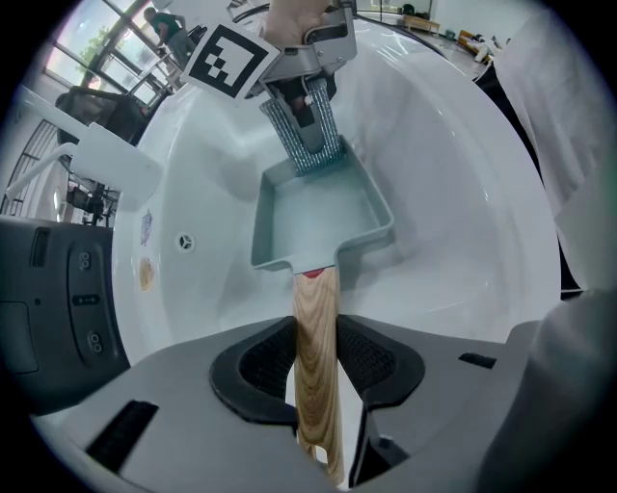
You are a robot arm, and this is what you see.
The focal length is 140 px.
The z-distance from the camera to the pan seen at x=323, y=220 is 0.190 meters.
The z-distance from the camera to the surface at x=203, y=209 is 0.179 meters.
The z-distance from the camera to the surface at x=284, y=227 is 0.212 meters.
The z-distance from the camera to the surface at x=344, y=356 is 0.091 meters.
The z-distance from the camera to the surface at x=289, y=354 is 0.095 meters.
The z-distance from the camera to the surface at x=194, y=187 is 0.167 meters.
